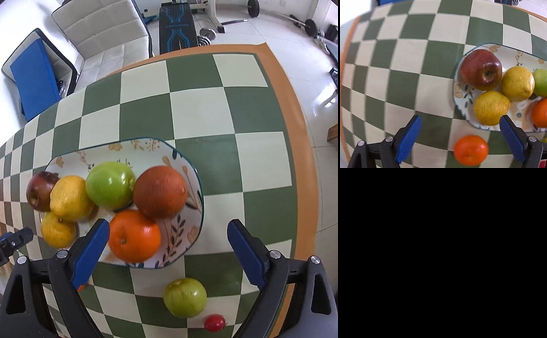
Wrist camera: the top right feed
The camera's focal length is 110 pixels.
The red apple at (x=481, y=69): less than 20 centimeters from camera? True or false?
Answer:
true
